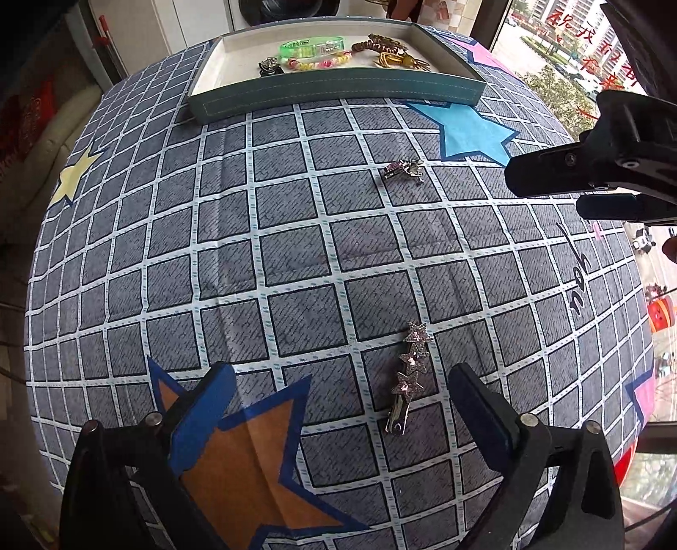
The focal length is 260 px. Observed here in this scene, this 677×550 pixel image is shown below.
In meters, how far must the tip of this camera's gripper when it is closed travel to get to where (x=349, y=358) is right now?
0.006

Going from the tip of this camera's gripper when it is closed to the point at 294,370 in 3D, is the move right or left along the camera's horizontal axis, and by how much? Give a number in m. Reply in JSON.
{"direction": "left", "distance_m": 0.024}

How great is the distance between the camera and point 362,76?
6.65 inches

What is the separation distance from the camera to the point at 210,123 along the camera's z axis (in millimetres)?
183

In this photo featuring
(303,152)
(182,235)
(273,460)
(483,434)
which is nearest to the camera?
(483,434)

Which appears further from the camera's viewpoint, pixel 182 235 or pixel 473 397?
pixel 182 235

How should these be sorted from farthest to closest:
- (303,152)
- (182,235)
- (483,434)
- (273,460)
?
(303,152) → (182,235) → (273,460) → (483,434)

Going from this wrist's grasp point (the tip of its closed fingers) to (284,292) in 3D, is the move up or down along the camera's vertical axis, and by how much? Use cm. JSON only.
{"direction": "up", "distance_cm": 3.3}

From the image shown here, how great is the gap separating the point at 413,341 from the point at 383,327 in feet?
0.06

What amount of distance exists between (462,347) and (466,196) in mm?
108

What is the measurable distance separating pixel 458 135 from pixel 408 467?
256 millimetres

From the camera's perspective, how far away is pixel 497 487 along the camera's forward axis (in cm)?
11.3

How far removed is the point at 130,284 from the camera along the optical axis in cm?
13.9

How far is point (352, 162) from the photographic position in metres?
0.17

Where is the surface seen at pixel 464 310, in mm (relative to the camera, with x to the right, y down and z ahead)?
(74, 13, 144)

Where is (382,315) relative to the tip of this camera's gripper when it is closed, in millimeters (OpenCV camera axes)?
(23, -20, 11)

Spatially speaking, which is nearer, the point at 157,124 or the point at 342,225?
the point at 342,225

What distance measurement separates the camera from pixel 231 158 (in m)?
0.17

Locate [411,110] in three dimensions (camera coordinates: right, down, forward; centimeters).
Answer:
(6.4, -16.5, 19.4)

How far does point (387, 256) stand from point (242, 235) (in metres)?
0.09

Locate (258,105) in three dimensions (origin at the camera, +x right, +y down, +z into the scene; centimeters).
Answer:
(-7.3, -16.2, 18.0)

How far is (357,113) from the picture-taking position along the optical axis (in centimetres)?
18.8

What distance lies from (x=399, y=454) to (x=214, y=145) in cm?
25.5

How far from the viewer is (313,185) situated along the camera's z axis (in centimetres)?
16.3

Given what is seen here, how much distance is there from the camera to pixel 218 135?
0.18 meters

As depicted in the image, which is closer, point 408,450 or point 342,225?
point 408,450

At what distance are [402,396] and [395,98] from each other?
0.25m
